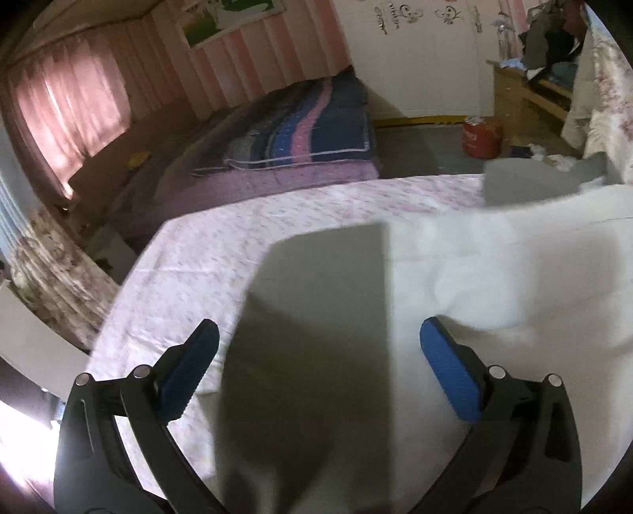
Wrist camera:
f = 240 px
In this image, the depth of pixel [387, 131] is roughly 1976 millimeters.
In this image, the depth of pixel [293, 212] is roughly 241 millimeters.
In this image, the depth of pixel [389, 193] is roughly 221 millimeters.
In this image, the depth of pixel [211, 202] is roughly 1223 millimeters.
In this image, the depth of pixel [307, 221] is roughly 226 millimeters.
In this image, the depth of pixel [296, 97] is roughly 1633 millimeters.
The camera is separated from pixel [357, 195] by 230 millimeters.
